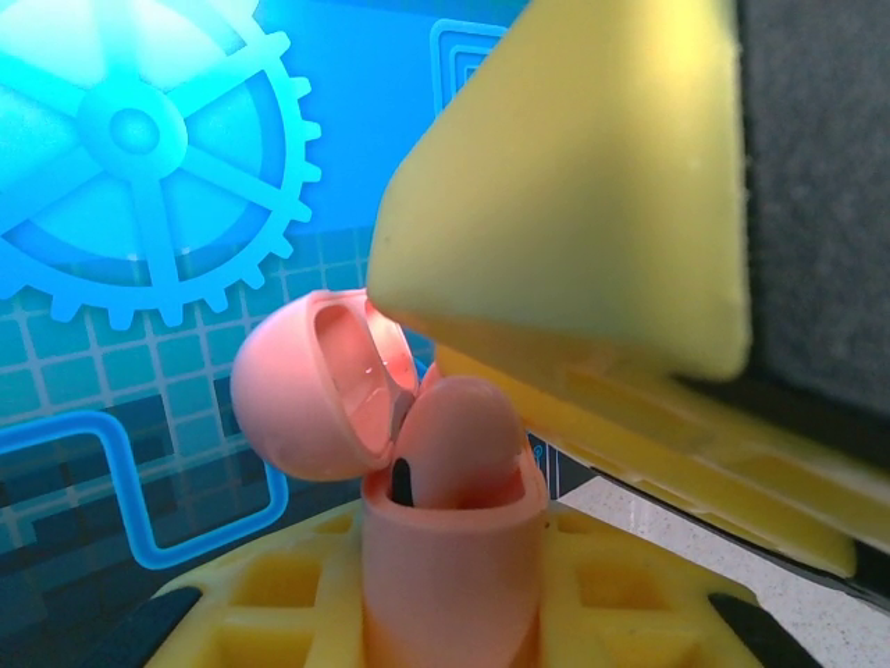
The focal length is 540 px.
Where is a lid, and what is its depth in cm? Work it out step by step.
Pixel: (313, 384)
Endpoints: (291, 303), (360, 477)
Span in the image = sqrt((360 - 291)**2 + (477 - 303)**2) = 187 px
True span ~ 2.1 cm
Depth = focal length * true span / span in the image = 540 * 2.1 / 187 = 6.1 cm
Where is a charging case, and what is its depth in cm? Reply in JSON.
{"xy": [445, 585], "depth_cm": 5.7}
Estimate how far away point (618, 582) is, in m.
0.064
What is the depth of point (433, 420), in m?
0.064
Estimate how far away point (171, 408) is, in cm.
43.7
